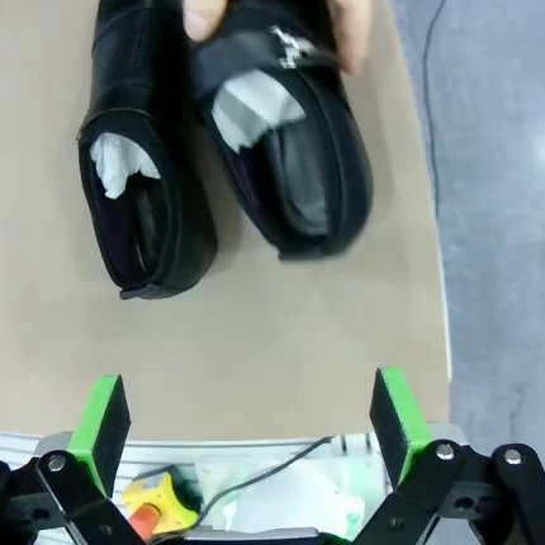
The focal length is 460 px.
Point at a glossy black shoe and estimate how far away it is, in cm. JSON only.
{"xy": [266, 83], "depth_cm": 24.0}
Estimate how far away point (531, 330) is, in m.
1.163
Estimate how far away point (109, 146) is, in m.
0.287
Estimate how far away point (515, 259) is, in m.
1.149
